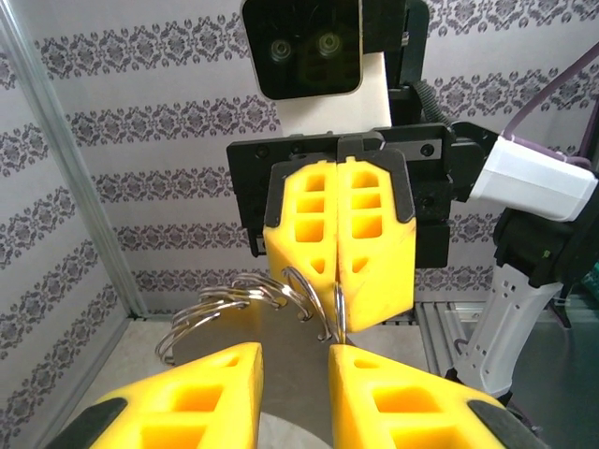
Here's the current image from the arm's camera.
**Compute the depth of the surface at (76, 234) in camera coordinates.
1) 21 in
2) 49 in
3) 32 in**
3

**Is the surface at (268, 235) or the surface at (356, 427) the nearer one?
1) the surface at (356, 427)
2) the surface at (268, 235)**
1

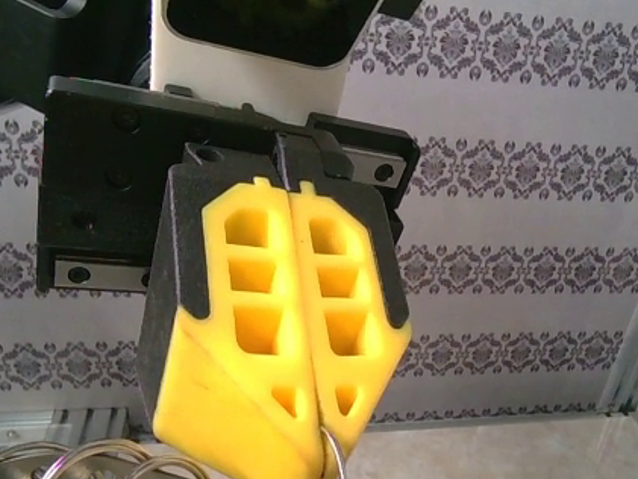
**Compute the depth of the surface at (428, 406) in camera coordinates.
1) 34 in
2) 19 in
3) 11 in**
1

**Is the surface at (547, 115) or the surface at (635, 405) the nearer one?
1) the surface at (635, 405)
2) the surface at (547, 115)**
2

